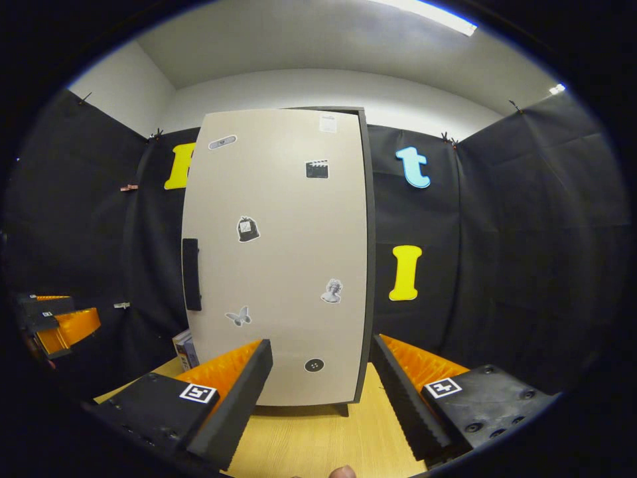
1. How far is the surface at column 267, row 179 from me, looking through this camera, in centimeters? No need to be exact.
Roughly 26 cm from the viewpoint.
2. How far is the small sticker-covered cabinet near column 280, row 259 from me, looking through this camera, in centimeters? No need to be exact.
Roughly 26 cm from the viewpoint.
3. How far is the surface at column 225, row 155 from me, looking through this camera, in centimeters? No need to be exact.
Roughly 25 cm from the viewpoint.
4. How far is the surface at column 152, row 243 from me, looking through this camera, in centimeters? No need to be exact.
Roughly 67 cm from the viewpoint.
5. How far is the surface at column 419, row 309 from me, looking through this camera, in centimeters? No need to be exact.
Roughly 77 cm from the viewpoint.
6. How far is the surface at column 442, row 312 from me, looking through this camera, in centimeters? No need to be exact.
Roughly 75 cm from the viewpoint.
